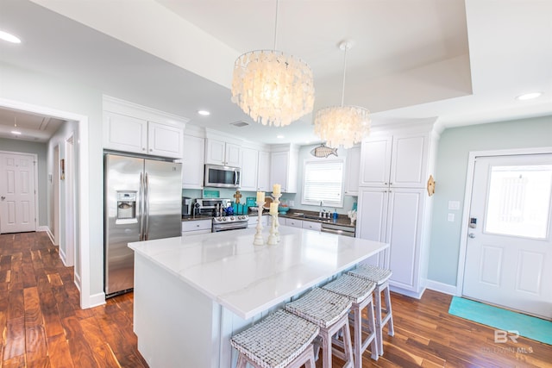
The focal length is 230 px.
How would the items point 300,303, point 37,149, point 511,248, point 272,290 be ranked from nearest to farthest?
1. point 272,290
2. point 300,303
3. point 511,248
4. point 37,149

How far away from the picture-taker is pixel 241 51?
236 centimetres

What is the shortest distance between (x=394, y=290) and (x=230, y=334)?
2998 millimetres

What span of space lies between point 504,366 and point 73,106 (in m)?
4.78

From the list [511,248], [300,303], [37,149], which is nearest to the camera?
[300,303]

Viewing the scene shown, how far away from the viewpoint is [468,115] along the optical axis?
2850mm

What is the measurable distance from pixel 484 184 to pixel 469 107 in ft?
4.19

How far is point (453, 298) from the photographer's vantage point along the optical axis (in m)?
3.20

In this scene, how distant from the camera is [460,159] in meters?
3.30

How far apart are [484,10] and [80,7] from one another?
7.59 feet

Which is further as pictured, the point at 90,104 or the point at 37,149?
the point at 37,149

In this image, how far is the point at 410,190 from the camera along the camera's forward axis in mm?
3164

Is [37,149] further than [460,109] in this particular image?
Yes

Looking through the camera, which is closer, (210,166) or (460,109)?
(460,109)

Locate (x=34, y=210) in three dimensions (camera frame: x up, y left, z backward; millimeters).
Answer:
(-707, 6397, -6027)

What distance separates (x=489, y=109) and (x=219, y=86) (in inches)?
119

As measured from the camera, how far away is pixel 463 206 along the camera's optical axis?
3266 mm

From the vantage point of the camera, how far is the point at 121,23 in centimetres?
157

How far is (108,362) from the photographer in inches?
71.3

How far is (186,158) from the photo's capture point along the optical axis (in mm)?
3844

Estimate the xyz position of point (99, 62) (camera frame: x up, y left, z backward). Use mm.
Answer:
(1011, 1467, -1896)

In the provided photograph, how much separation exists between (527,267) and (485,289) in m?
0.55

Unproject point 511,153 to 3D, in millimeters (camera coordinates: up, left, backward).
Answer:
(390, -3048, -2945)
